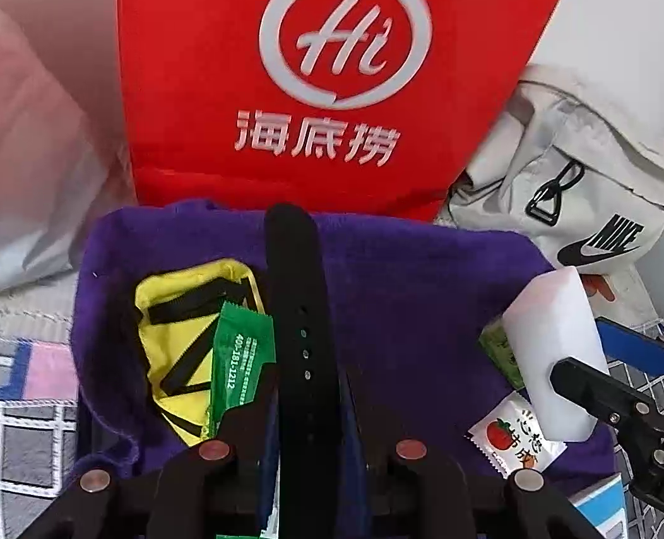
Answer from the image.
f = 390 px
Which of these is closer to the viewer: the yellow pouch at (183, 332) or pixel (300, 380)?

The closer one is pixel (300, 380).

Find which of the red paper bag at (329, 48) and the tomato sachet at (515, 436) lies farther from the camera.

It would be the tomato sachet.

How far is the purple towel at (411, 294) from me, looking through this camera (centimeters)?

Its depth is about 28.2 centimeters.

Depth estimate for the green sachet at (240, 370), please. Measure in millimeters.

It's roughly 177 millimeters from the lens.

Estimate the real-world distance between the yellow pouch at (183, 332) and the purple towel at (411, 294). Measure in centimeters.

Around 16.2 centimeters.

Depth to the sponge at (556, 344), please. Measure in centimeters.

15.8 centimeters.

